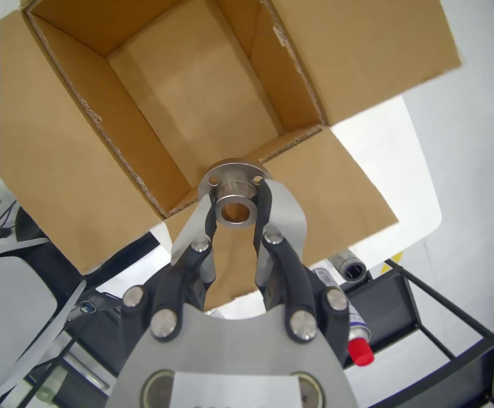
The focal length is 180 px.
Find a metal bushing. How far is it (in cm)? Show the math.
Position in the image: (230, 180)
Opposite edges: (220, 222), (242, 160)
Apparent span = √((242 − 220)² + (222 − 160)²) = 66 px
Actual span ≈ 4.6 cm
Depth = focal length × actual span ÷ apparent span = 180 × 4.6 ÷ 66 = 12.5 cm
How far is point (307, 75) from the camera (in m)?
0.193
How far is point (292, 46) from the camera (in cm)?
18.6
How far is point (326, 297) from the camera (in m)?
0.068
